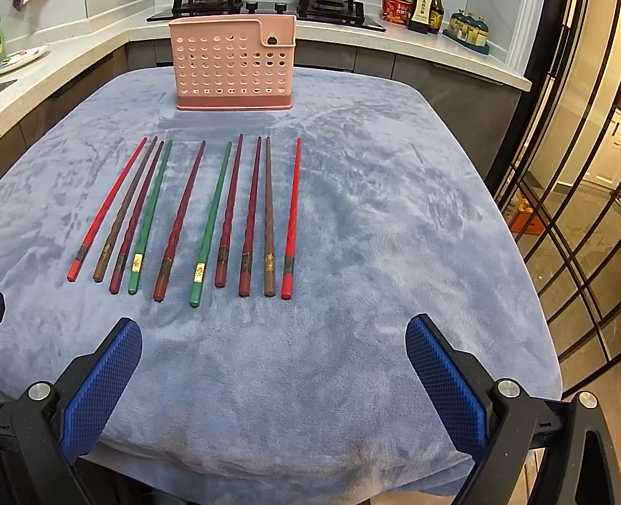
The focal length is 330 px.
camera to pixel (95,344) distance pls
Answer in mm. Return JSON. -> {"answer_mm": 203}
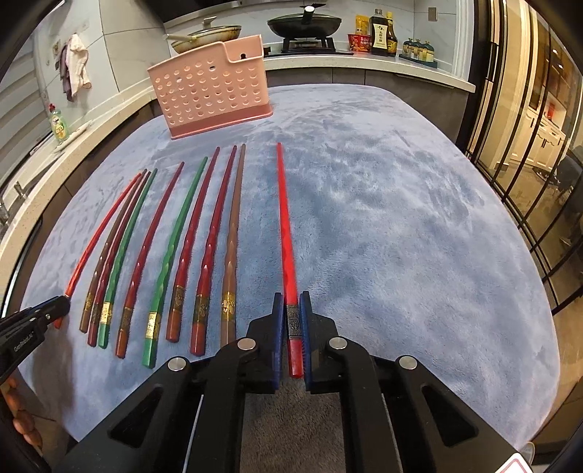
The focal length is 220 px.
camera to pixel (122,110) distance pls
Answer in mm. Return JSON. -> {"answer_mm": 455}
